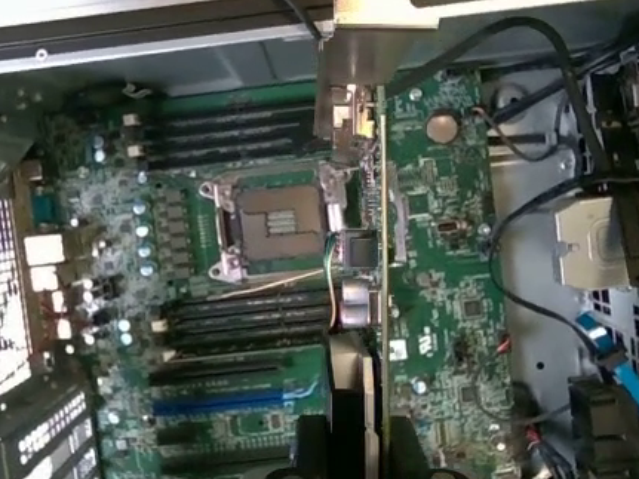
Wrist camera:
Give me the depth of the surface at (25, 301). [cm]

36.2 centimeters

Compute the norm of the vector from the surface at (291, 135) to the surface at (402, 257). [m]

0.109 meters

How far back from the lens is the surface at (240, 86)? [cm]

37.9 centimeters

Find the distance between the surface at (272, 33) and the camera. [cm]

23.5 centimeters

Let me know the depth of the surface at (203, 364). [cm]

39.6 centimeters

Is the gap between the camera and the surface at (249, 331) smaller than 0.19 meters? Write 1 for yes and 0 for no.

0

